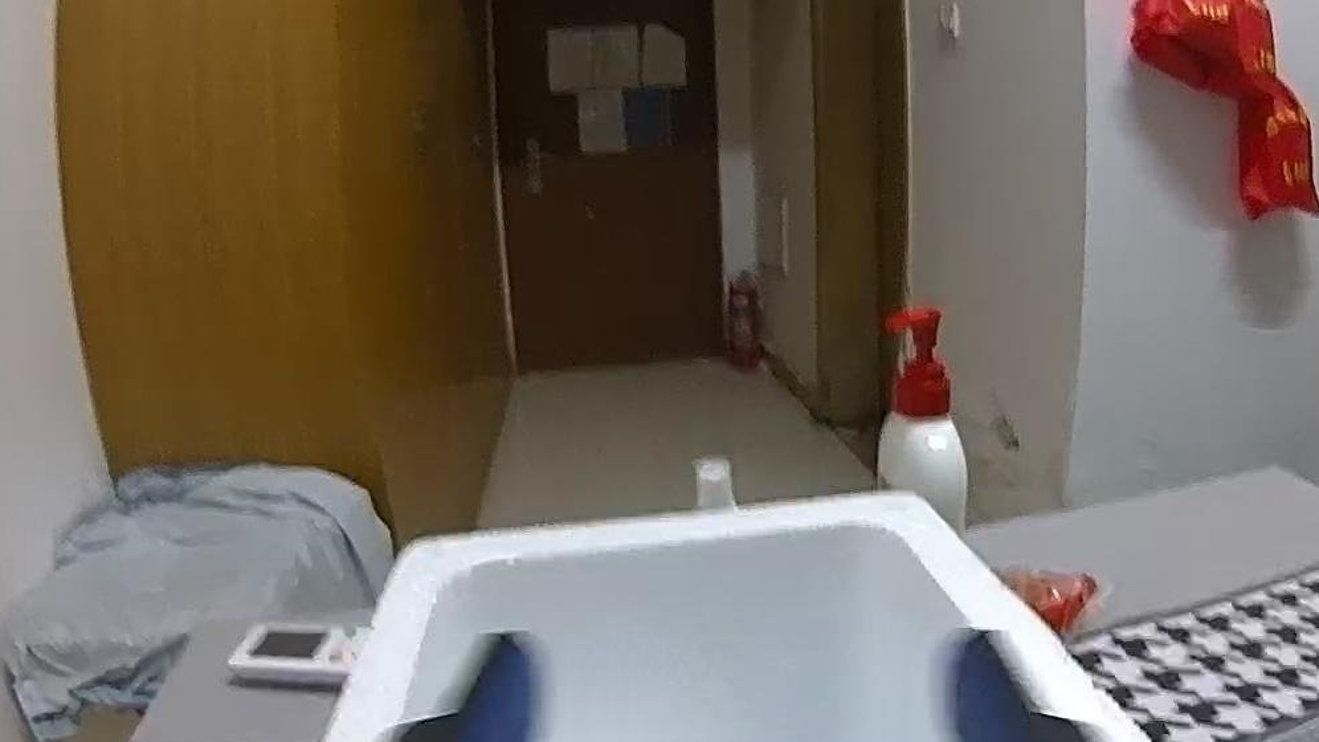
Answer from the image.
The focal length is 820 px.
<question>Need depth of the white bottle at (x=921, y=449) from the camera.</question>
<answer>38.6 cm</answer>
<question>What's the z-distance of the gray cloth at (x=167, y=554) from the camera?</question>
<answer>104.2 cm</answer>
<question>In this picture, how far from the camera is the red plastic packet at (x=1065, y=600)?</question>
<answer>44.9 cm</answer>
